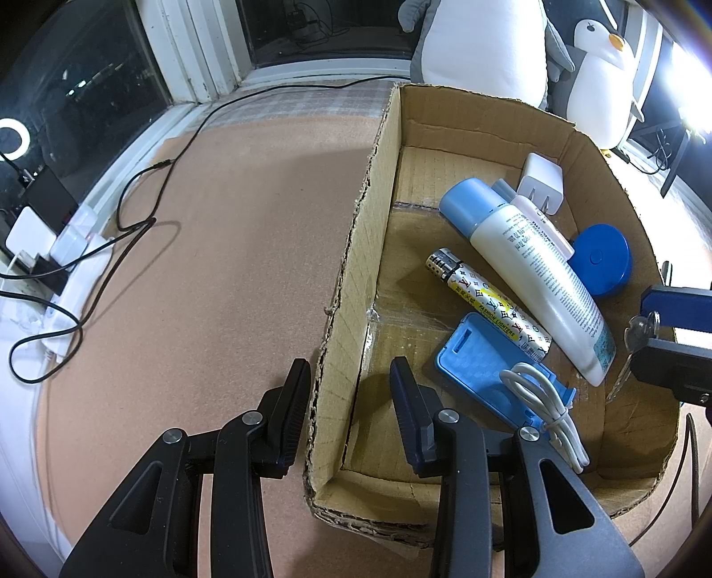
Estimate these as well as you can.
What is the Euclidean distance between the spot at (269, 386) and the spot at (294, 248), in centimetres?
The distance separating the spot at (269, 386) and the spot at (294, 248) is roughly 8.7 centimetres.

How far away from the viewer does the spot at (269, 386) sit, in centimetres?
From the viewpoint of this photo, the spot at (269, 386) is 13.4 centimetres away.

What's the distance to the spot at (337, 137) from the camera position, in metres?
The camera is separated from the spot at (337, 137) by 0.229 metres.

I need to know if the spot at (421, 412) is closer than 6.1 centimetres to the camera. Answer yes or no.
no

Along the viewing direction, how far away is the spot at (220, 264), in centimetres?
The distance from the camera to the spot at (220, 264) is 17.2 centimetres.

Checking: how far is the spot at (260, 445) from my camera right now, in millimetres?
The spot at (260, 445) is at a depth of 68 millimetres.

